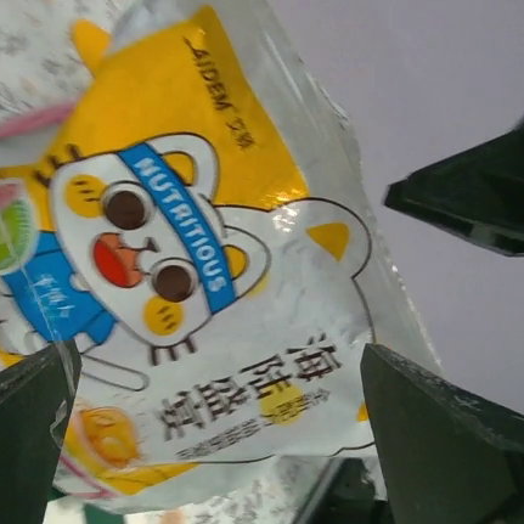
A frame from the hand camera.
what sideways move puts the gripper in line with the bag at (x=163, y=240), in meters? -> left by 0.030 meters
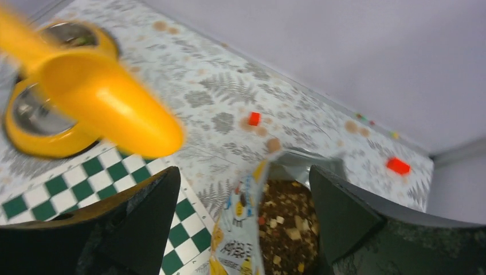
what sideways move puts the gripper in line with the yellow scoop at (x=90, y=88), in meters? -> left by 0.116 meters
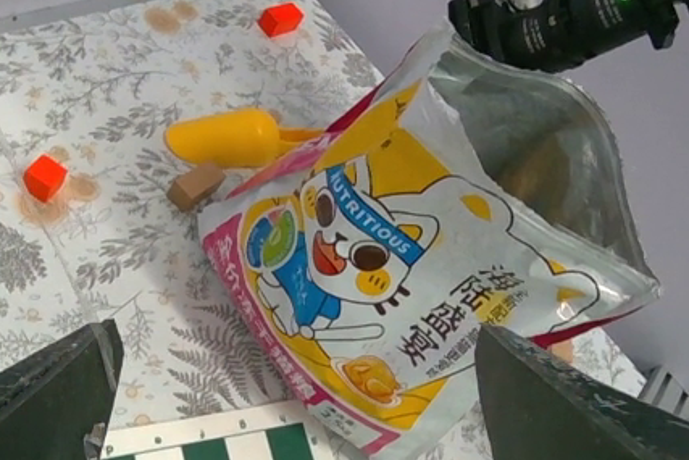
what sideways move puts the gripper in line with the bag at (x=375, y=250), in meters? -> right by 0.048 meters
